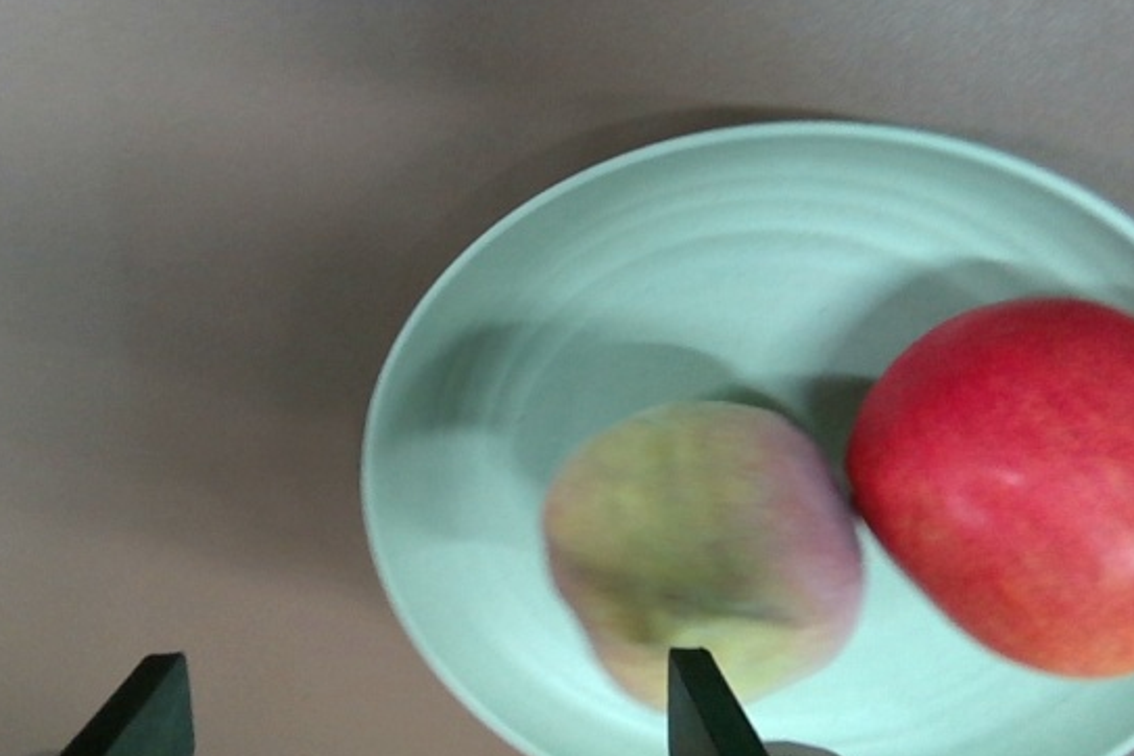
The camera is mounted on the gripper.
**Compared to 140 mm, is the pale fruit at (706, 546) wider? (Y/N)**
N

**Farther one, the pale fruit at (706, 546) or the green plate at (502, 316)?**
The green plate is further away.

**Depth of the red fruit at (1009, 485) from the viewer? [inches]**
Roughly 6.0 in.

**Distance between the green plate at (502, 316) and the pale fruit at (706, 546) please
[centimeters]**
My estimate is 8.6 cm.

